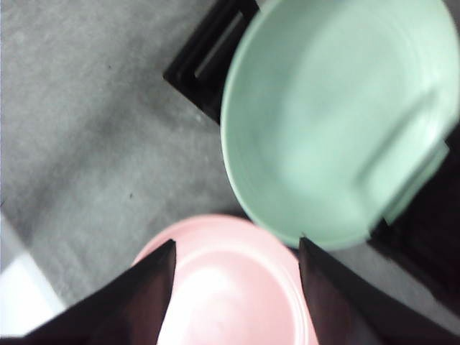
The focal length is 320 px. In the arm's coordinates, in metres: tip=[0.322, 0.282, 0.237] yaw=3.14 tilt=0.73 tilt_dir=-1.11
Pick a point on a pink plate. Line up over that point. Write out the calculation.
Pink plate: at (238, 295)
Where the gripper would land: (315, 257)
Offset right in the picture: about -0.075 m
Offset up in the picture: about -0.036 m
Picture right, in the arm's axes = (cos(yaw), sin(yaw)) = (cos(3.14), sin(3.14)) = (-1.000, 0.002)
Picture up, in the arm's axes = (-sin(yaw), cos(yaw)) = (-0.002, -1.000)
Move = offset right * picture right + offset up * picture up = -0.075 * (-1.000, 0.002) + (-0.036) * (-0.002, -1.000) = (0.075, 0.036) m
Target = tip + move = (0.322, 0.282) + (0.075, 0.036) = (0.397, 0.318) m
Distance to move = sqrt(0.075^2 + 0.036^2) = 0.083 m
Lined up before moving (within 0.02 m)? 0.083 >= 0.02, so no
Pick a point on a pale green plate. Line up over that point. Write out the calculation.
Pale green plate: at (341, 104)
Where the gripper would land: (315, 257)
Offset right in the picture: about 0.037 m
Offset up in the picture: about 0.116 m
Picture right, in the arm's axes = (cos(yaw), sin(yaw)) = (cos(3.14), sin(3.14)) = (-1.000, 0.002)
Picture up, in the arm's axes = (-sin(yaw), cos(yaw)) = (-0.002, -1.000)
Move = offset right * picture right + offset up * picture up = 0.037 * (-1.000, 0.002) + 0.116 * (-0.002, -1.000) = (-0.037, -0.116) m
Target = tip + move = (0.322, 0.282) + (-0.037, -0.116) = (0.285, 0.166) m
Distance to move = sqrt((-0.037)^2 + (-0.116)^2) = 0.122 m
Lined up before moving (within 0.02 m)? 0.122 >= 0.02, so no
